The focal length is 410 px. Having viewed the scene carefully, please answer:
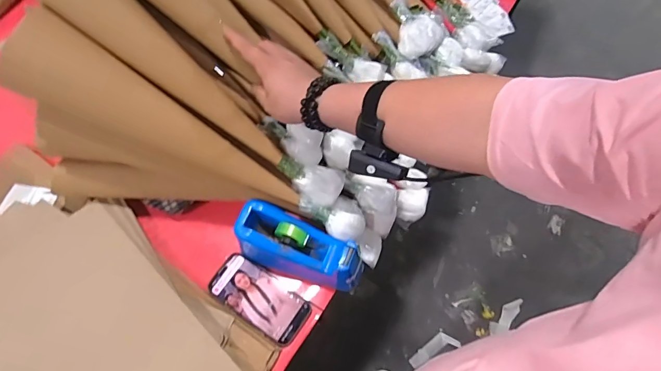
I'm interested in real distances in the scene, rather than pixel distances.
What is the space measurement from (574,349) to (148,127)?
1.694 ft

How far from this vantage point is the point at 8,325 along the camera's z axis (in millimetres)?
602

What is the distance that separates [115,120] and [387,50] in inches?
18.79

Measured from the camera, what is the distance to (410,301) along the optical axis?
1.443m

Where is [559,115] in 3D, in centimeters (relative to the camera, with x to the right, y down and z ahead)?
(17.2, -5.3, 30.6)

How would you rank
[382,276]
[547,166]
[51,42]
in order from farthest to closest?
[382,276]
[51,42]
[547,166]

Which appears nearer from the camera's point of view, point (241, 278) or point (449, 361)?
point (449, 361)

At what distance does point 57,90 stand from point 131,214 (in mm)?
258

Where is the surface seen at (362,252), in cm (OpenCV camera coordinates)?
(5.3, 11.1, 67.5)

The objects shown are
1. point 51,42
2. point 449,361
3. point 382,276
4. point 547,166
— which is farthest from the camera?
point 382,276

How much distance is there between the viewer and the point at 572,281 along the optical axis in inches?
56.78

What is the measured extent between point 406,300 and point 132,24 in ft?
4.027

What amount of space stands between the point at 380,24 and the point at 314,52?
0.596 ft

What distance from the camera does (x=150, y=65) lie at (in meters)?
0.535

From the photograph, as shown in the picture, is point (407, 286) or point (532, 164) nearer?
point (532, 164)

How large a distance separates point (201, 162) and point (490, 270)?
4.121 feet

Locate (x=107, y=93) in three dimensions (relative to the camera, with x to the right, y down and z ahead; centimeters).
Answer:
(-28.2, -11.7, 51.7)

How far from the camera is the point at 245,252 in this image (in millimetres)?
682

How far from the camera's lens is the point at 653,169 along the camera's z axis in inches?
9.88

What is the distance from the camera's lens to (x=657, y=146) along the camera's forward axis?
24.7cm

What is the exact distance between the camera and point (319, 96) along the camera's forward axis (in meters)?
0.494

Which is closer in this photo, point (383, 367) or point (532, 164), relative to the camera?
point (532, 164)

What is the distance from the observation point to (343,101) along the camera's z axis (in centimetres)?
48.9
